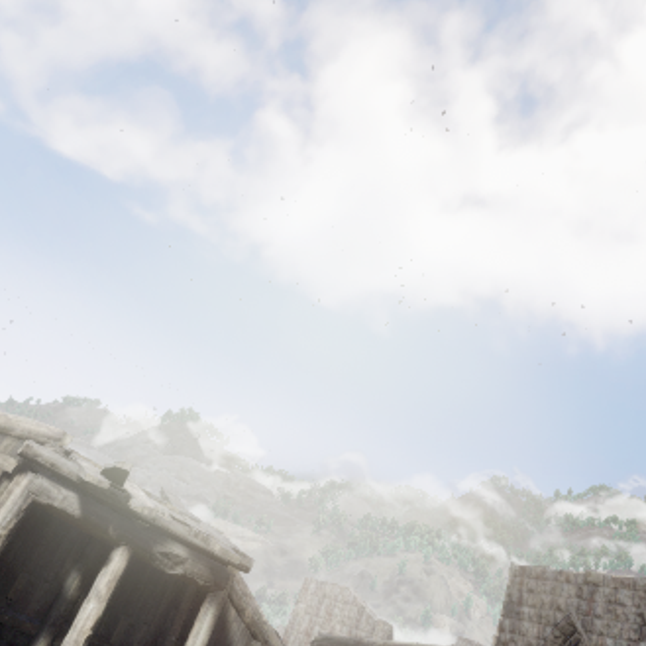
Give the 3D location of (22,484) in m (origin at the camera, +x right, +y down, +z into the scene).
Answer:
(-5.36, 2.87, 12.57)

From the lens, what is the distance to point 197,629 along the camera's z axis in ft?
45.2

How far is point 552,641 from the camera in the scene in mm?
18522

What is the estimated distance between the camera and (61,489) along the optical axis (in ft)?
42.2

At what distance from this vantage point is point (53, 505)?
12.7m

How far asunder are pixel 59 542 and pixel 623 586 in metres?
14.4

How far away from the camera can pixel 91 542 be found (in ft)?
49.1

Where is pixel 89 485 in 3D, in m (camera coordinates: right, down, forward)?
(-4.34, 3.05, 13.01)

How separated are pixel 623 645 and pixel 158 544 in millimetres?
12245

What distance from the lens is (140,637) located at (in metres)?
15.3

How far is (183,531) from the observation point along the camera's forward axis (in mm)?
13695

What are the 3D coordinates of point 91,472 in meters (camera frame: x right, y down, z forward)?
(-4.16, 2.70, 12.56)

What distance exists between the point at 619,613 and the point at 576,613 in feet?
4.86

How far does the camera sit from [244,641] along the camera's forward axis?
1646 cm

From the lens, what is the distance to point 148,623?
15384 millimetres
